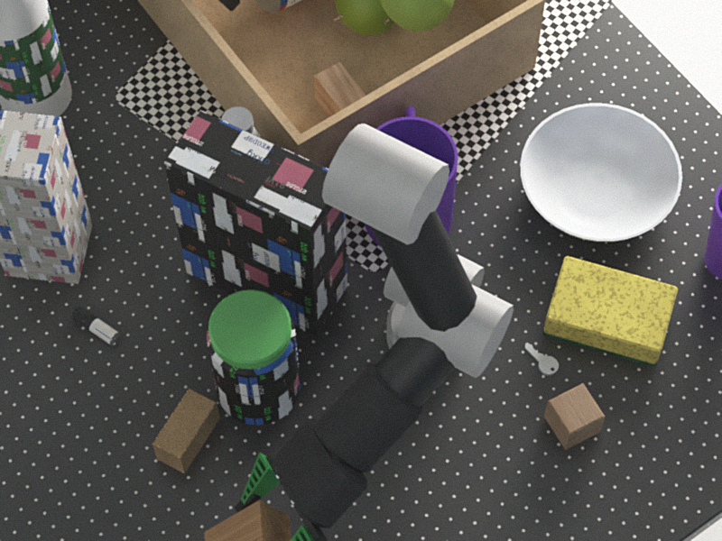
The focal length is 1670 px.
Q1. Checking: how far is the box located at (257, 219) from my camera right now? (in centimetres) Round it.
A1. 148

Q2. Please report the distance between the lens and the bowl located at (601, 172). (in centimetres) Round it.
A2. 171

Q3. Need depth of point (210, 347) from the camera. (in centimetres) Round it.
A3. 149

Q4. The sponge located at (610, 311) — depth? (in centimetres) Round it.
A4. 160

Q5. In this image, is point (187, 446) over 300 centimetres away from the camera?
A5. no

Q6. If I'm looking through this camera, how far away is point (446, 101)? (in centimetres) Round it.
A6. 171

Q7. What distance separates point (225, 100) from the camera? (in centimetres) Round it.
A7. 173

